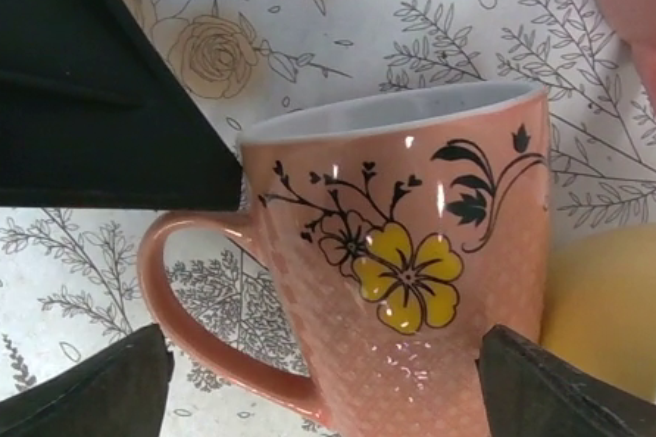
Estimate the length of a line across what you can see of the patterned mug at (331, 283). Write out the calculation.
Actual span ~ 10.7 cm
Edge pixels: (141, 283), (542, 283)
Span in the image = 542 - 141 = 401 px
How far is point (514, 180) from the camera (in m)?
0.14
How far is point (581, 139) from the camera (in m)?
0.22
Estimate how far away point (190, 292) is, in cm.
21.8
